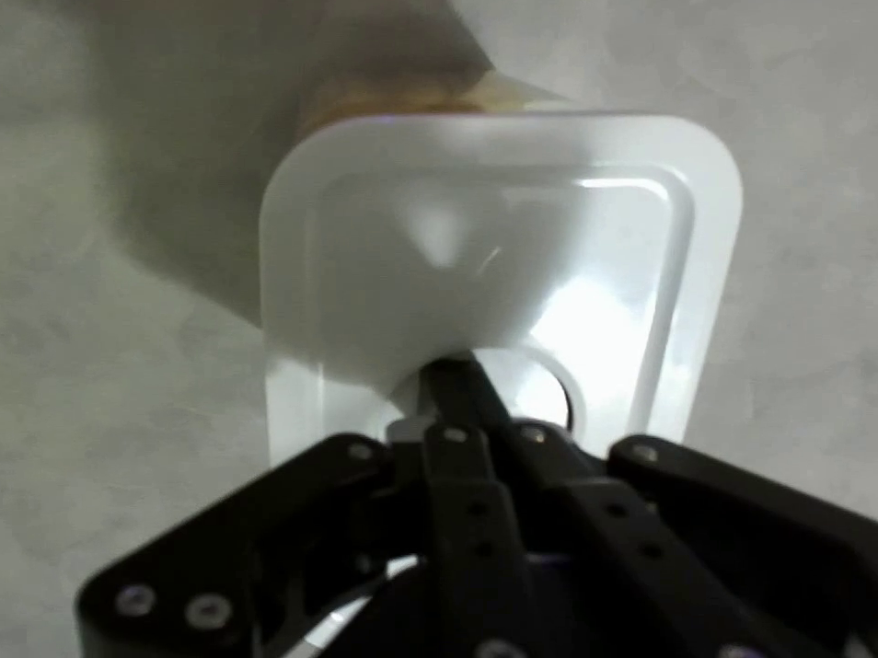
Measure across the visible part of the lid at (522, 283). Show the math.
Physical size ~ 11.1 cm
Endpoints: (261, 293), (725, 277)
Size in pixels = sqrt((725 - 261)**2 + (293 - 277)**2) = 464 px
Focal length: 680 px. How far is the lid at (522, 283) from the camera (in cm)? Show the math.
Depth = focal length * physical size / size in pixels = 680 * 11.1 / 464 = 16.3 cm
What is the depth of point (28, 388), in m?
0.358
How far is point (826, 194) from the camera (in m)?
0.317
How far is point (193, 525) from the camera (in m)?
0.099
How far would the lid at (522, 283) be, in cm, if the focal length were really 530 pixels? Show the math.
Depth = focal length * physical size / size in pixels = 530 * 11.1 / 464 = 12.7 cm
